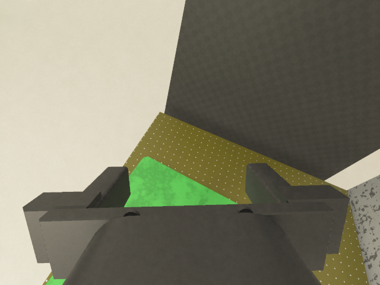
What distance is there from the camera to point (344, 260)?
19.56 inches

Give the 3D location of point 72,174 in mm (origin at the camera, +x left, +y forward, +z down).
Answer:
(787, 1303, 216)

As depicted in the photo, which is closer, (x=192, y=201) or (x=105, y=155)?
(x=192, y=201)

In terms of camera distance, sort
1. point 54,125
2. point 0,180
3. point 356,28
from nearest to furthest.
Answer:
point 356,28, point 0,180, point 54,125

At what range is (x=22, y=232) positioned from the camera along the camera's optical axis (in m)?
1.055

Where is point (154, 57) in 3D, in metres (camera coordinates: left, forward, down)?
(0.437, 2.376, -1.037)

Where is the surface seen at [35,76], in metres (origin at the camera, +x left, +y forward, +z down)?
(1.375, 1.741, -0.585)

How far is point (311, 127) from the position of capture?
2.053ft

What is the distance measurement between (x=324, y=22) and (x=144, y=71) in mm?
1978

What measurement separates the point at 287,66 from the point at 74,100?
1721 mm

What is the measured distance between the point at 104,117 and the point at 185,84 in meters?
1.220

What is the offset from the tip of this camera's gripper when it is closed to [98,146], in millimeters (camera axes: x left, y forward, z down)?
(688, 1368, 9)

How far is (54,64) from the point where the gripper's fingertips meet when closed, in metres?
2.348

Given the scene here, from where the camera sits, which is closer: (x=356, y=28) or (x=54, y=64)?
(x=356, y=28)

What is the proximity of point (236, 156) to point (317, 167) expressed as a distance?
14.09 inches

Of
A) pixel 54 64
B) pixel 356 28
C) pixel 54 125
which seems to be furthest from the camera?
pixel 54 64

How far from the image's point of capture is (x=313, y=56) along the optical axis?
19.08 inches

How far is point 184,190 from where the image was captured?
0.504 meters

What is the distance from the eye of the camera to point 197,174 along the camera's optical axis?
0.544m

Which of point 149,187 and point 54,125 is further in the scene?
point 54,125

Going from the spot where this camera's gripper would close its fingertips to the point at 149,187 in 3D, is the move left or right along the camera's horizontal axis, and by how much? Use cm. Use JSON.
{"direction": "left", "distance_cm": 10.0}

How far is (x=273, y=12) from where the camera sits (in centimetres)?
44.8

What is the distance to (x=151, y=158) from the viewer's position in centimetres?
53.7

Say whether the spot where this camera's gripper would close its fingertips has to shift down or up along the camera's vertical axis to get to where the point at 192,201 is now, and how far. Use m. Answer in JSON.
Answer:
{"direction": "down", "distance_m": 0.127}

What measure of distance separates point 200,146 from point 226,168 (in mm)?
105

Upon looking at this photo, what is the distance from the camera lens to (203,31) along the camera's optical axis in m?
0.523

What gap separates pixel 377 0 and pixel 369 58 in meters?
0.119
